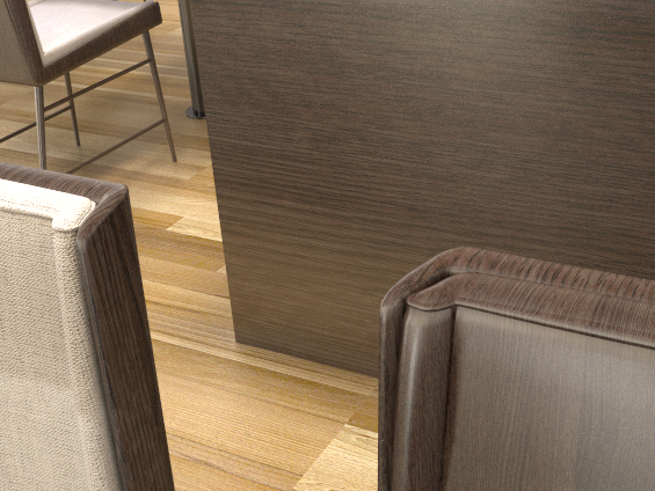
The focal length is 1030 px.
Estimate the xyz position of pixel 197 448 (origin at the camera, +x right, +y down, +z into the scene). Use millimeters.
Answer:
(-230, 360, 1860)

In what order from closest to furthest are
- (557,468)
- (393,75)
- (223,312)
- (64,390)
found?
(557,468)
(64,390)
(393,75)
(223,312)

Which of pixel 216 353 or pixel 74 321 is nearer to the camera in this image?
pixel 74 321

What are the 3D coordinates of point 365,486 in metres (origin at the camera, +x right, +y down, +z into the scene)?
(0.06, 0.40, 1.74)

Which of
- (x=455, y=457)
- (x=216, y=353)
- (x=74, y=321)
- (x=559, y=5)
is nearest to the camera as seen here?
(x=455, y=457)

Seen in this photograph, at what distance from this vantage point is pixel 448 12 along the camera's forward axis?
1582mm

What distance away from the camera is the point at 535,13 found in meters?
1.51

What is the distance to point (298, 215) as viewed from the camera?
75.6 inches

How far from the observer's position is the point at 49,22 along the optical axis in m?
2.74

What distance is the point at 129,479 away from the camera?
68 centimetres

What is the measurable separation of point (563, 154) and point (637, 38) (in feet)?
0.73

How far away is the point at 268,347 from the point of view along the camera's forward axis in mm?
2117

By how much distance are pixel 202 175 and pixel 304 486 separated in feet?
4.52

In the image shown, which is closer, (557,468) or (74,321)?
(557,468)

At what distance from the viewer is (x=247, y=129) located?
1887mm

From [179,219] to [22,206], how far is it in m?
2.06

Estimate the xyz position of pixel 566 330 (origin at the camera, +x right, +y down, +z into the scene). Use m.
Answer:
(0.11, 0.04, 0.48)

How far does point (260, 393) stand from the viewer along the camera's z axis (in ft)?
6.54

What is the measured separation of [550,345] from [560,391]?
0.02m

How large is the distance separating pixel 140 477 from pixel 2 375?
12 cm

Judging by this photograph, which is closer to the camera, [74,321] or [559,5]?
[74,321]

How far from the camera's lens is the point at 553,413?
1.64ft

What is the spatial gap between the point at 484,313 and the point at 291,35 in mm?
1310
